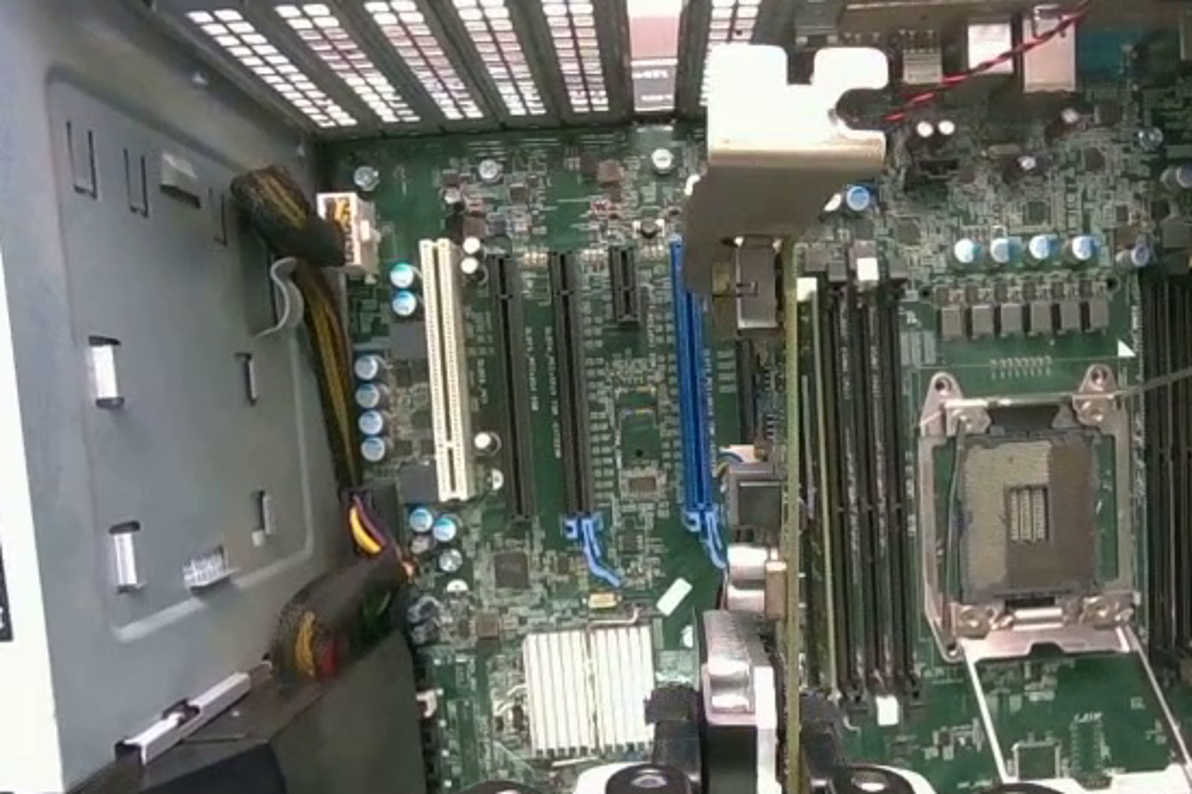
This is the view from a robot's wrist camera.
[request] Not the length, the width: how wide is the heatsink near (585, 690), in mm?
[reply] 44 millimeters
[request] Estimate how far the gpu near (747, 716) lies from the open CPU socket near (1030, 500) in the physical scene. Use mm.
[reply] 205 millimeters
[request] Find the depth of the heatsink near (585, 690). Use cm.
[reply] 29.7 centimeters
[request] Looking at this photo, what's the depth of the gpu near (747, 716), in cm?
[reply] 13.1 centimeters
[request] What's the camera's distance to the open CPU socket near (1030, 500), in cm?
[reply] 30.1 centimeters
